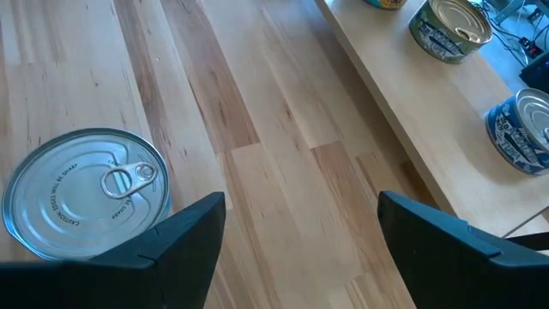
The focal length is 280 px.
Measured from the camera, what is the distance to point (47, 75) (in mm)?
222

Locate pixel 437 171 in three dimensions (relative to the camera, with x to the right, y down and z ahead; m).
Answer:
(0.139, 0.014, 0.245)

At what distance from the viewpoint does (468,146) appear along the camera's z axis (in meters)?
0.271

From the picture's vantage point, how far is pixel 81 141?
0.180 metres

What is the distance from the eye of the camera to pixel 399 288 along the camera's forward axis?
0.766ft

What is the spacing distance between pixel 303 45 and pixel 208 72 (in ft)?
0.407

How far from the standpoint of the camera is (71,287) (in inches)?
1.44

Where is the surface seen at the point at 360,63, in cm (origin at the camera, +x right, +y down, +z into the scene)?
(8.2, -9.3, 28.3)

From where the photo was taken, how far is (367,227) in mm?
249

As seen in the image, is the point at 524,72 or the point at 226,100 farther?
the point at 524,72

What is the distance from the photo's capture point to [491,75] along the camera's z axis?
0.339 metres

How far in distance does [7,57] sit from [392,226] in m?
0.300

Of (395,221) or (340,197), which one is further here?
(340,197)

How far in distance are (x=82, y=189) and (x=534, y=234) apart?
300 mm

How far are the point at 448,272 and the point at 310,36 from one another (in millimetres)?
323

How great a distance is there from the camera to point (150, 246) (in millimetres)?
63

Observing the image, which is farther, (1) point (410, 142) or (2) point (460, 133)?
(2) point (460, 133)

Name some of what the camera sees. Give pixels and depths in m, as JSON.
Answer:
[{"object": "silver tin", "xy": [87, 193], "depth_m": 0.168}]
